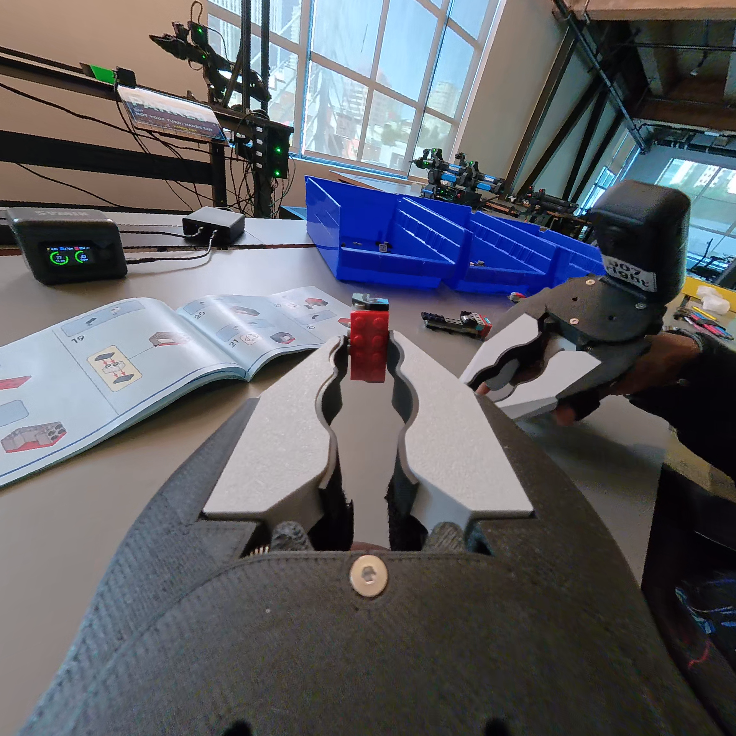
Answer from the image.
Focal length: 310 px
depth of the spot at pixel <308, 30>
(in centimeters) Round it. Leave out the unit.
233
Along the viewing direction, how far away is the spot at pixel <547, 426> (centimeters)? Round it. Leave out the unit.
30
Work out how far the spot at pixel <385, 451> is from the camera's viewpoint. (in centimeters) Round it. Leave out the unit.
23
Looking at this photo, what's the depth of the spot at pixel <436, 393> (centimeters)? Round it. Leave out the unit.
10
